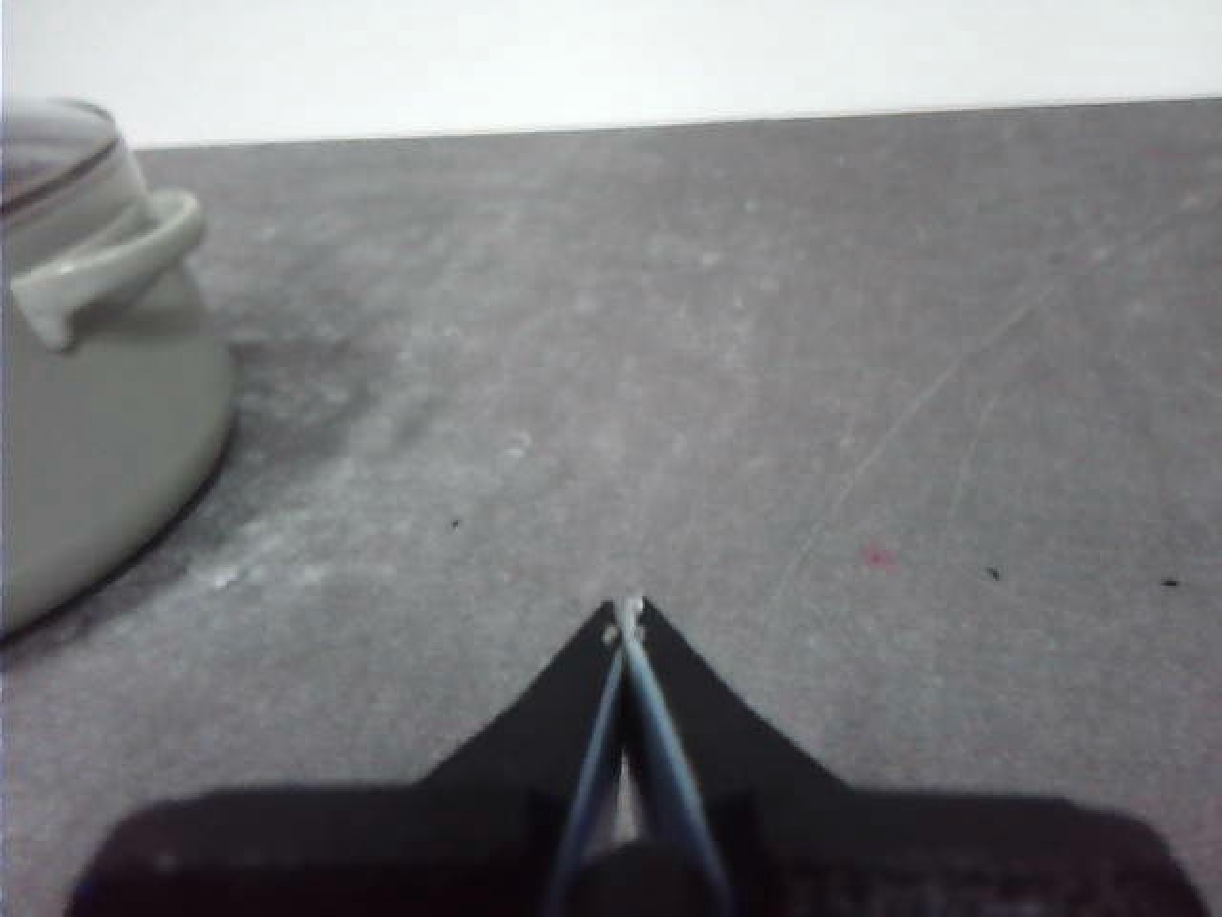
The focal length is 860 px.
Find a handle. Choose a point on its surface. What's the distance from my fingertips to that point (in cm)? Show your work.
Where the fingertips would meet: pixel (625, 622), depth ≈ 13.4 cm
Handle: pixel (90, 272), depth ≈ 26.2 cm
Forward = object depth - fingertip depth = 26.2 - 13.4 = 12.8 cm
Right of the fingertips ≈ -16.2 cm
Down from the fingertips ≈ -8.1 cm
Total distance = sqrt(forward^2 + right^2 + down^2) = sqrt(12.8^2 + (-16.2)^2 + (-8.1)^2) = 22.2 cm
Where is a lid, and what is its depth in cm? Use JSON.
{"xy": [41, 134], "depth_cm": 36.6}
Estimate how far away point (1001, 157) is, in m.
0.597
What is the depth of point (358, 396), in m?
0.425
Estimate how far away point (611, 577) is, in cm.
30.4
